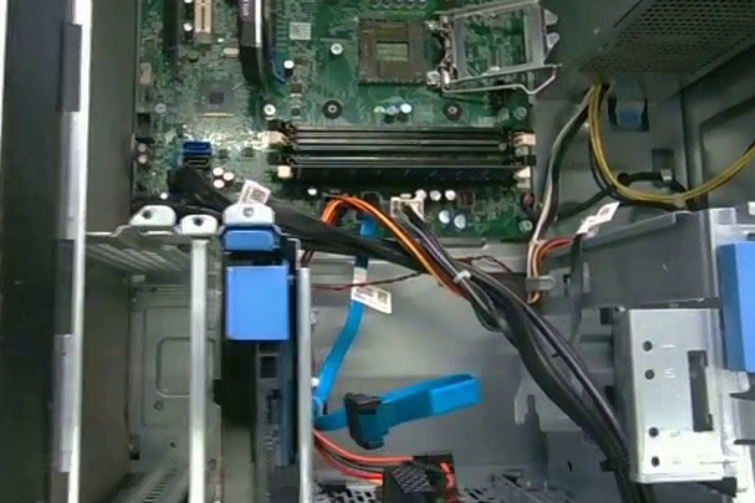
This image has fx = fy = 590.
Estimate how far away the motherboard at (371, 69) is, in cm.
35.8
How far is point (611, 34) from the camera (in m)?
0.297
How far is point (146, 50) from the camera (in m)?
0.359
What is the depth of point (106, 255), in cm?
26.4
